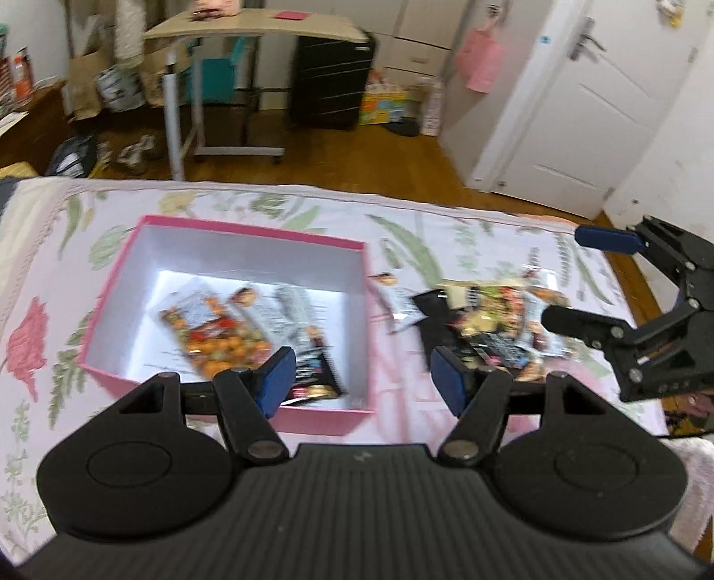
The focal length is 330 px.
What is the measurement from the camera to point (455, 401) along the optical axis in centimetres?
10.6

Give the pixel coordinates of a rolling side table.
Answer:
[250,27]

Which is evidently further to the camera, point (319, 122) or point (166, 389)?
point (319, 122)

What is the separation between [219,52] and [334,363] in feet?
5.482

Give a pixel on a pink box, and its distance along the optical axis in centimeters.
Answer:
(120, 290), 30.7 centimeters

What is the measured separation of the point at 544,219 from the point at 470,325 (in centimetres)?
49.0

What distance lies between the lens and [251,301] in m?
0.404

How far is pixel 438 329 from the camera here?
1.482ft

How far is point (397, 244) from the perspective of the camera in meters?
0.562

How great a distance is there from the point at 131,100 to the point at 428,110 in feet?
5.117

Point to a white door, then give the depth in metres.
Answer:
(579,112), 1.166 metres

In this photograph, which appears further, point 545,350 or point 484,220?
point 484,220

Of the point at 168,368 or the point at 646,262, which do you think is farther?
the point at 646,262

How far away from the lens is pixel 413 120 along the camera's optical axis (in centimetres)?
182.5

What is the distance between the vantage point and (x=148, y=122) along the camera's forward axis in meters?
1.263

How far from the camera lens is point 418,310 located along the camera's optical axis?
46.5cm

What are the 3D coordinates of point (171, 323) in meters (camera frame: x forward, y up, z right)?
(0.355, -0.059, -0.229)

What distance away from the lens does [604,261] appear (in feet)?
2.252

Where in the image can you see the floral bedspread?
(39, 250)

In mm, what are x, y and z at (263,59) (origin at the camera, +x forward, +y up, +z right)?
(1336, 1055, -477)

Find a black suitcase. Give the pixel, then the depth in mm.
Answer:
(330, 84), 1380 mm

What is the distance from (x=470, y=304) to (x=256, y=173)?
108.4 centimetres
